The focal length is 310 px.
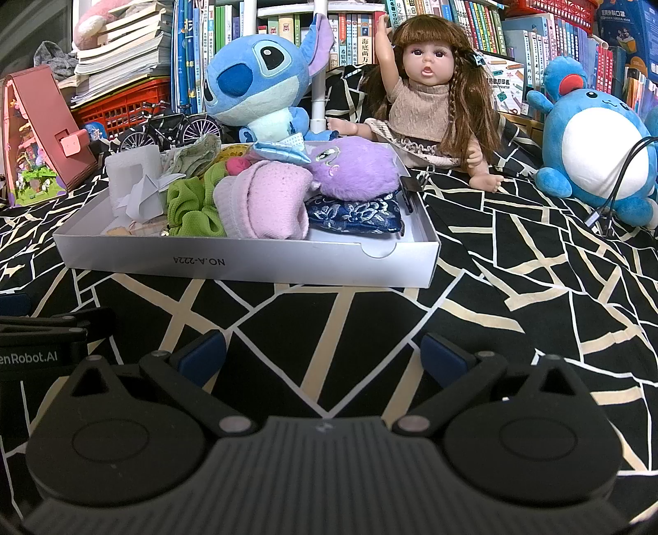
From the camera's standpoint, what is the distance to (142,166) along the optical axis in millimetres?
239

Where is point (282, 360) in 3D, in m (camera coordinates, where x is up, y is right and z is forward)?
(-0.048, -0.021, 0.146)

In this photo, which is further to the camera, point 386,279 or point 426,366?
point 386,279

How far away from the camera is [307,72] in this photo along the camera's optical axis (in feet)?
1.079

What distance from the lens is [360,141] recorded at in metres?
0.226

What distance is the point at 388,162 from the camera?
0.208 meters

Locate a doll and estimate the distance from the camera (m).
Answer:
(428, 95), 0.334 m

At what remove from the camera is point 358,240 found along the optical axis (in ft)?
0.696

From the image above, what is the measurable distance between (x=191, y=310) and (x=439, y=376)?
142 millimetres

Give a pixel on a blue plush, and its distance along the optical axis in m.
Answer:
[255, 74], 0.300 m

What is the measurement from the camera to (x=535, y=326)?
0.513 ft

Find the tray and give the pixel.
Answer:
(247, 264)

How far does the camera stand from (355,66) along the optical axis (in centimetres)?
39.5

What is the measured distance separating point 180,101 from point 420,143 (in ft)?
1.278

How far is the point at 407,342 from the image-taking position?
6.07 inches

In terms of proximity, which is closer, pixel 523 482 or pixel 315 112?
pixel 523 482

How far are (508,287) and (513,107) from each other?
401 millimetres

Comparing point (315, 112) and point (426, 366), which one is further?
point (315, 112)

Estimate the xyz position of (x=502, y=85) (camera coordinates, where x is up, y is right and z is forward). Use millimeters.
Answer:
(294, 295, 384)

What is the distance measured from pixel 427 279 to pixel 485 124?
26.3cm
